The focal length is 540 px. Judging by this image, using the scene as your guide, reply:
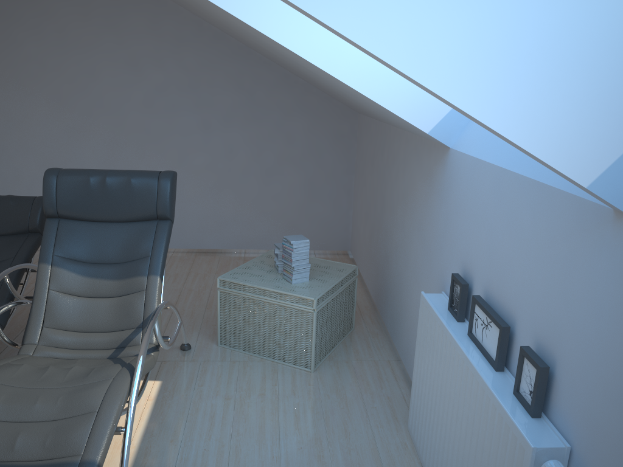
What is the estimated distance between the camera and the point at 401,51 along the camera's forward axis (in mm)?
1203

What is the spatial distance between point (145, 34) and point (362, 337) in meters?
3.48

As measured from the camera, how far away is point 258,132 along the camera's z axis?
5436 mm

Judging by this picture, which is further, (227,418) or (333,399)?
(333,399)

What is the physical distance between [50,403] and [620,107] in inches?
87.4

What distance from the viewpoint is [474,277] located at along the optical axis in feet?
7.71

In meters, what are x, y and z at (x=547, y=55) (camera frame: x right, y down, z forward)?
(0.54, -0.41, 1.23)

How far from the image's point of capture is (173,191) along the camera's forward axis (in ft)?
10.5

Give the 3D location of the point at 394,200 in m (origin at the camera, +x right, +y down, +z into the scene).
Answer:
(0.59, -0.23, 3.85)

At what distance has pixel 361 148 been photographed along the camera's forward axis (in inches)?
207

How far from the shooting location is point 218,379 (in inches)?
131

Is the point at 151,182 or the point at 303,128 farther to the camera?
the point at 303,128

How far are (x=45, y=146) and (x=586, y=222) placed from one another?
16.9ft

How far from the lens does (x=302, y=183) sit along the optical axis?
5.61 m

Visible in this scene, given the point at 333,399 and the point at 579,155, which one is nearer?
the point at 579,155

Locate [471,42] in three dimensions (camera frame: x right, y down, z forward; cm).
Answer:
(36, -43, 121)

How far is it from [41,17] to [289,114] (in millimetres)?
2458

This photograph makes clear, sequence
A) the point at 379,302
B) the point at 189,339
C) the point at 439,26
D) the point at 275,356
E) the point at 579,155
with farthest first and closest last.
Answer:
1. the point at 379,302
2. the point at 189,339
3. the point at 275,356
4. the point at 579,155
5. the point at 439,26

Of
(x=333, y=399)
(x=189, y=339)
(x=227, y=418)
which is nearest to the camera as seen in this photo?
(x=227, y=418)

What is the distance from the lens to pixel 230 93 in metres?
5.31

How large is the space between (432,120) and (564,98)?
1401 millimetres

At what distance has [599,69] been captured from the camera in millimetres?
1246

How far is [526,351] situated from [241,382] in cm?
199
